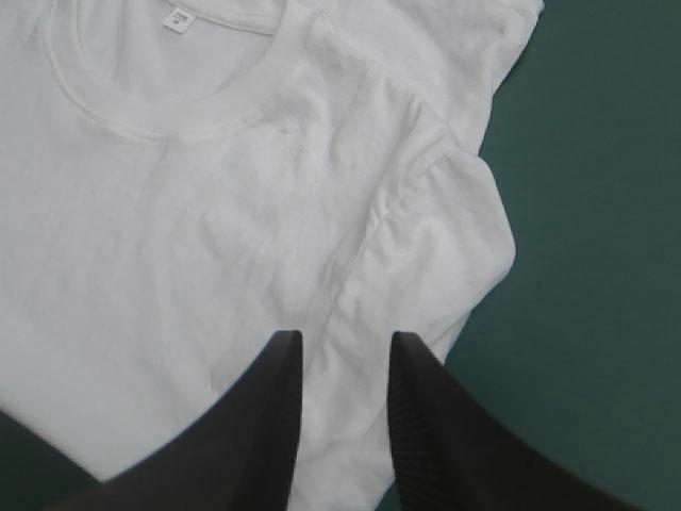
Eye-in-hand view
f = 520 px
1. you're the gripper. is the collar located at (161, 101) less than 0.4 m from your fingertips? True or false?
true
